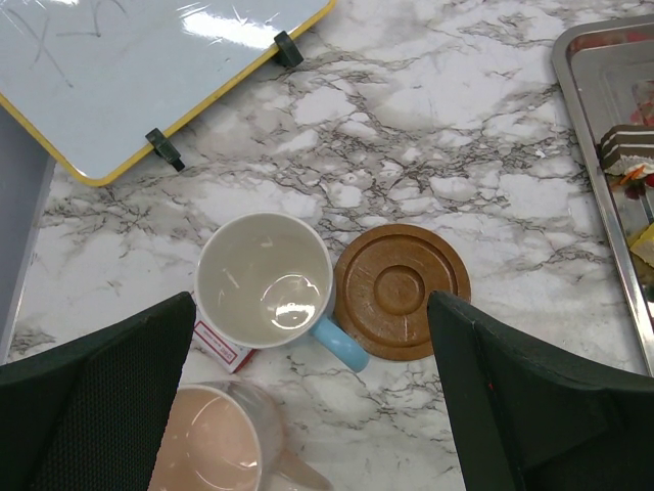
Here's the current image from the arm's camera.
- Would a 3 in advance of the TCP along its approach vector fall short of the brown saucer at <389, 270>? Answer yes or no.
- yes
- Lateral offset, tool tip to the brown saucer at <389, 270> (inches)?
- Roughly 2.2 in right for the brown saucer at <389, 270>.
